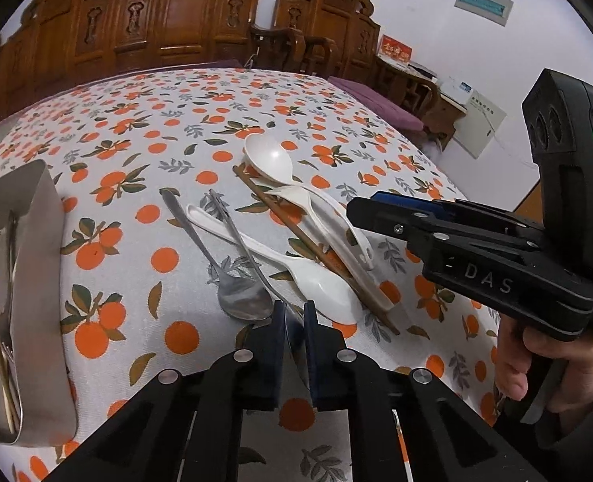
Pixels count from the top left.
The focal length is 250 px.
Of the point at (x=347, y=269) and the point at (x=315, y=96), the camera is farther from the point at (x=315, y=96).
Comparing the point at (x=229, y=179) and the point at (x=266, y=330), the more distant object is the point at (x=229, y=179).
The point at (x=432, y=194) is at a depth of 12.7 in.
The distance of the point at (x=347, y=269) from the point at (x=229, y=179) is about 5.4 in.
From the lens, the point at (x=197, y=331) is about 5.2 in away.
